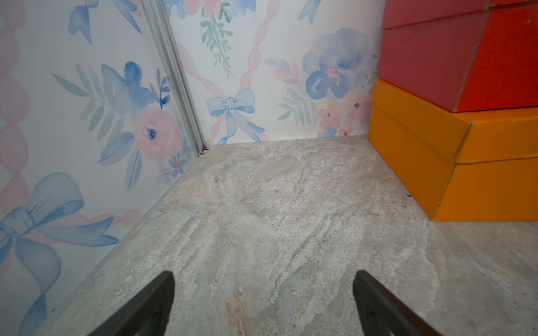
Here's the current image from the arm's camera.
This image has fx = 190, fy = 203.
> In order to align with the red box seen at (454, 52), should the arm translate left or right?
Right for the red box seen at (454, 52).
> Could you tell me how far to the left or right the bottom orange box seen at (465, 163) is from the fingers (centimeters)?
Probably 20.1 cm right.
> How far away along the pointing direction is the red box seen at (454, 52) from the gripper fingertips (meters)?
About 0.149 m, forward only.
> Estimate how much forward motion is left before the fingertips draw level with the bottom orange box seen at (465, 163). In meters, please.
0.109 m more.
